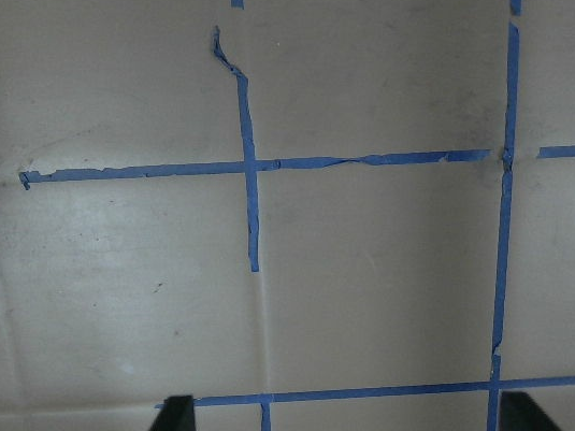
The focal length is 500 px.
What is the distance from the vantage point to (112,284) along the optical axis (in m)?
0.480

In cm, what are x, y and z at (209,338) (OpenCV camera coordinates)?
(-7.7, 12.1, 49.2)

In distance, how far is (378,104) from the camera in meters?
0.437

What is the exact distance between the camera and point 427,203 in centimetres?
45.7

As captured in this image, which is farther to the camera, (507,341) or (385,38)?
(507,341)

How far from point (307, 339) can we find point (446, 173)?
0.209 m

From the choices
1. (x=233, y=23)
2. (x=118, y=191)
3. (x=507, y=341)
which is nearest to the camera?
(x=233, y=23)

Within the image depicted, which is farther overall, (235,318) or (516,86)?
(235,318)

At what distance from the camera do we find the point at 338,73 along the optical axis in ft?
1.415

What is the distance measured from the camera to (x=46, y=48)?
0.431 metres

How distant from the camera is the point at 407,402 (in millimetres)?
507

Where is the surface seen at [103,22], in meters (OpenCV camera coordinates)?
(-0.154, -0.162, 0.425)

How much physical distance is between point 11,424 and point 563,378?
1.873 feet

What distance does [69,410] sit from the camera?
51.3cm

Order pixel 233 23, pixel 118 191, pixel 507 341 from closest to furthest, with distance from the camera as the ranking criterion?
pixel 233 23 < pixel 118 191 < pixel 507 341

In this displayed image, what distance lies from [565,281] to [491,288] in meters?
0.074

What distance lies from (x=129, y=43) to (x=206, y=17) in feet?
0.228

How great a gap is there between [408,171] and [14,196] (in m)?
0.359

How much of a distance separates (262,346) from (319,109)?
0.237 m

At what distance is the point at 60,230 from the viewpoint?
468 millimetres

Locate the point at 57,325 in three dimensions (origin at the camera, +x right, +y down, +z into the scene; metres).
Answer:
(-0.222, 0.106, 0.491)

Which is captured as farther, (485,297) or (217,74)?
(485,297)

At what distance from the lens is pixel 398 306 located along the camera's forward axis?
48.2 centimetres
